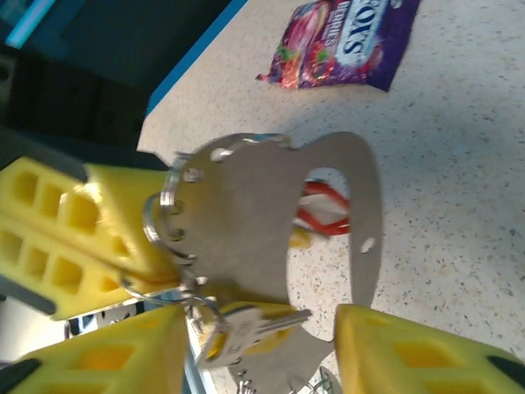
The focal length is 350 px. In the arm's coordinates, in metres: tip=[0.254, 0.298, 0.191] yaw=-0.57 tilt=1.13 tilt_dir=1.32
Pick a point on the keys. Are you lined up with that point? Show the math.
Keys: at (258, 325)
Going straight down, the gripper lands at: (292, 332)
Gap right in the image ≈ -0.006 m
Gap up in the image ≈ 0.002 m
Image right, in the arm's axes = (cos(yaw), sin(yaw)) = (cos(-0.57), sin(-0.57)) = (0.842, -0.540)
Image up, in the arm's axes = (-sin(yaw), cos(yaw)) = (0.540, 0.842)
Move = gap right × image right + gap up × image up = -0.006 × (0.842, -0.540) + 0.002 × (0.540, 0.842) = (-0.004, 0.005) m
Goal = tip + move = (0.254, 0.298) + (-0.004, 0.005) = (0.250, 0.303) m
Distance to move = √((-0.004)² + 0.005²) = 0.006 m
Lined up (within 0.02 m)? 0.006 < 0.02, so yes
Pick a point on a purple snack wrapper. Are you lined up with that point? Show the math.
Purple snack wrapper: at (346, 36)
Going straight down, the gripper lands at: (292, 332)
Gap right in the image ≈ 0.015 m
Gap up in the image ≈ 0.297 m
Image right, in the arm's axes = (cos(yaw), sin(yaw)) = (cos(-0.57), sin(-0.57)) = (0.842, -0.540)
Image up, in the arm's axes = (-sin(yaw), cos(yaw)) = (0.540, 0.842)
Move = gap right × image right + gap up × image up = 0.015 × (0.842, -0.540) + 0.297 × (0.540, 0.842) = (0.173, 0.242) m
Goal = tip + move = (0.254, 0.298) + (0.173, 0.242) = (0.427, 0.540) m
Distance to move = √(0.173² + 0.242²) = 0.297 m
Lined up (within 0.02 m)? 0.297 ≥ 0.02, so no
